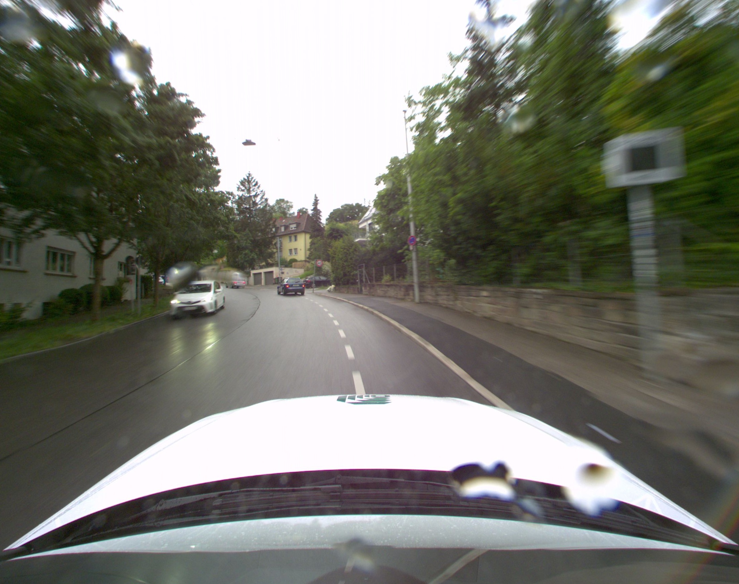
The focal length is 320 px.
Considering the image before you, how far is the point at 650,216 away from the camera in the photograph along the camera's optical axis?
459 centimetres

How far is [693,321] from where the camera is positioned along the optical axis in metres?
4.24

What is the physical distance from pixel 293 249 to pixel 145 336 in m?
60.1

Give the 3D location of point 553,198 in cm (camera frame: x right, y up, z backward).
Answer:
(338, 172, -601)

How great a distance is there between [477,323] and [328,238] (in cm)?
6063

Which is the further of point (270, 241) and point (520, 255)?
point (270, 241)

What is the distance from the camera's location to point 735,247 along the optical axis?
423 centimetres

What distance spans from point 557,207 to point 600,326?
2.27 m

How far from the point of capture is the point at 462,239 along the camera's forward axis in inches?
379

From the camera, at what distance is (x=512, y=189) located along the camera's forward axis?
6.45 m

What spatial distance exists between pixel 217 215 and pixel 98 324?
9.24m

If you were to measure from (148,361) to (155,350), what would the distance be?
1105mm

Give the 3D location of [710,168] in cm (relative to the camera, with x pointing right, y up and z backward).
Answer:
(453, 163, -438)

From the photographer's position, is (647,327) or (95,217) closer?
(647,327)

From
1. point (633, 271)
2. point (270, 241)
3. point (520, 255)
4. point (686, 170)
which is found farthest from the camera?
point (270, 241)

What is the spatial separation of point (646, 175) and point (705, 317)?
6.21 feet

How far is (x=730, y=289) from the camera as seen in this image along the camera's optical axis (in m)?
4.17

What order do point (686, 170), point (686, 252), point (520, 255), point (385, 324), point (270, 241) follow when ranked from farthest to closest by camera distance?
1. point (270, 241)
2. point (385, 324)
3. point (520, 255)
4. point (686, 252)
5. point (686, 170)

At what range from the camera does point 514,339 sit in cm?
656

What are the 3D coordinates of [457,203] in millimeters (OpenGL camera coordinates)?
(2273, 2260, -8328)

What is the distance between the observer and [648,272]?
484cm

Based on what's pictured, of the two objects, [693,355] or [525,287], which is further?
[525,287]

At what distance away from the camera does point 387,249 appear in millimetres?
25557
